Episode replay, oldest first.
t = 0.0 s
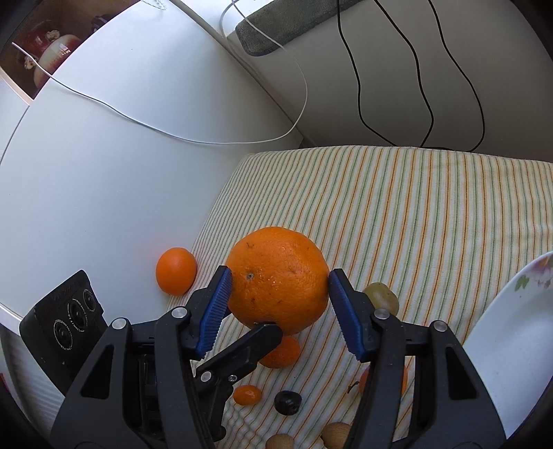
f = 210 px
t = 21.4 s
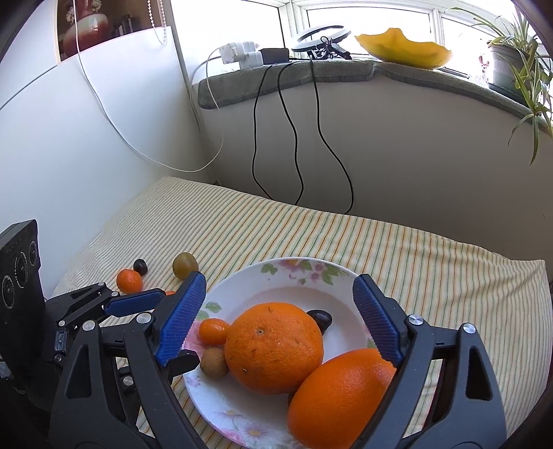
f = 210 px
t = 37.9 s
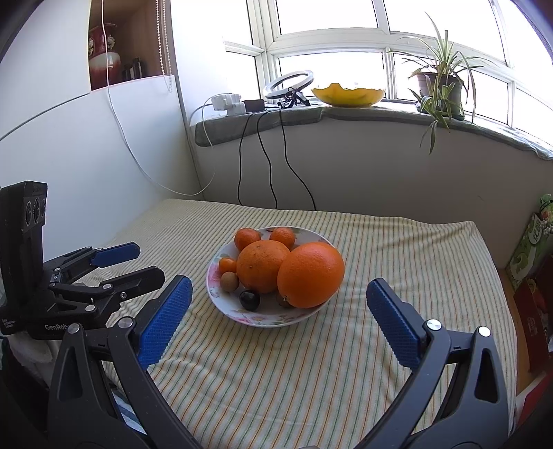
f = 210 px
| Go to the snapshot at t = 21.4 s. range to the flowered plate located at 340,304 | 171 millimetres |
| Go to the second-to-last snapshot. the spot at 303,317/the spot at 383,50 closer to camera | The spot at 303,317 |
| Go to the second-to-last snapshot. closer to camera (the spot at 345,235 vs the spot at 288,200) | The spot at 345,235 |
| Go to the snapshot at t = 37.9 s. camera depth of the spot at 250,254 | 249 millimetres |
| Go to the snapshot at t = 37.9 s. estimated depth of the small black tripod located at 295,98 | 642 millimetres |
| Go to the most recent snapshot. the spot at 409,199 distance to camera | 475 millimetres |
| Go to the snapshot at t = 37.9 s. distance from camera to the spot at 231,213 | 458 millimetres |
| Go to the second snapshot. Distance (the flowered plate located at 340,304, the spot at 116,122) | 522 millimetres |
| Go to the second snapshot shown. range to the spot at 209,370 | 124 millimetres |
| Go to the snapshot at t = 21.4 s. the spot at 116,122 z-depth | 328 millimetres |
